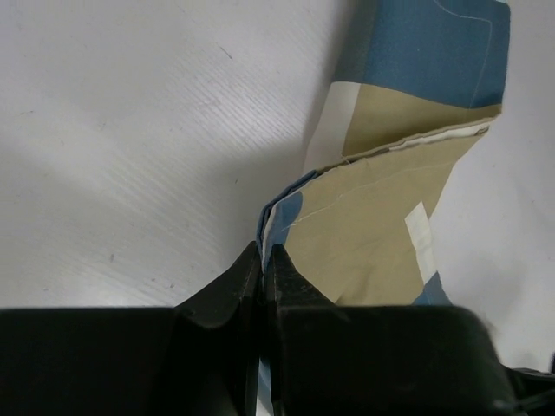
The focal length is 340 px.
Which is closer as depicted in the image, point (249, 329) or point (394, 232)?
point (249, 329)

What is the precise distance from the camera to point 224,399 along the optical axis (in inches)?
2.62

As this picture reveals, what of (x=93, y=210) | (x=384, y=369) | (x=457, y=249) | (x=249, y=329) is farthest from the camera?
(x=457, y=249)

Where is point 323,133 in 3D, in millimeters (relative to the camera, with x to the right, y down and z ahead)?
(31, -58, 244)

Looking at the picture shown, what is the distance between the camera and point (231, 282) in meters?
0.096

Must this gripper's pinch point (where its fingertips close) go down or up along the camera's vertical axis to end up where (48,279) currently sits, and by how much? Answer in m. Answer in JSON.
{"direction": "down", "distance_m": 0.024}

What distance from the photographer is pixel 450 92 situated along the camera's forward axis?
26.0cm

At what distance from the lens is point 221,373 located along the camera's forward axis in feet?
0.188

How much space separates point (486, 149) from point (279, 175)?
0.215 meters

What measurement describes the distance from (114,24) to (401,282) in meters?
0.283

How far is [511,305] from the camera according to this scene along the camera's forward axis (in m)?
0.398

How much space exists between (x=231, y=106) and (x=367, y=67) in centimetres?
9.6

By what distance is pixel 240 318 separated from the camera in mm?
73

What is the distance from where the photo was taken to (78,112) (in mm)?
187

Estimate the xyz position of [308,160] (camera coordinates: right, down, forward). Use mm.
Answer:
(20, -38, 245)

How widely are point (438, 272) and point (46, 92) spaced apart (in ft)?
1.113

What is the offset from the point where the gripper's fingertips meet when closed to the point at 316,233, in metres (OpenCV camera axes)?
(0.032, -0.001, 0.095)

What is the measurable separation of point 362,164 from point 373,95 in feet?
0.160

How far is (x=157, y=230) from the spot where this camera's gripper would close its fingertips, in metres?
0.101

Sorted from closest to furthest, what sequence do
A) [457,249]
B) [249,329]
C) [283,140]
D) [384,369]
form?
1. [384,369]
2. [249,329]
3. [283,140]
4. [457,249]

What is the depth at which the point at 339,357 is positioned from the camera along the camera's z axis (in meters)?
0.031

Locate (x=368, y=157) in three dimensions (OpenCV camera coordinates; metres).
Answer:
(0.061, -0.039, 0.236)

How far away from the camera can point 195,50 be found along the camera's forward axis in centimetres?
20.2

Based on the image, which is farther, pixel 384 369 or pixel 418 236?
pixel 418 236

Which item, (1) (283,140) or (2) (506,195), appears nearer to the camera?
(1) (283,140)

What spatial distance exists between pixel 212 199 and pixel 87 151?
7.8cm

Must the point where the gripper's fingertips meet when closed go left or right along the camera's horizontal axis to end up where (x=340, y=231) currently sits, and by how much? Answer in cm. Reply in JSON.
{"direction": "right", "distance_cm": 5.1}
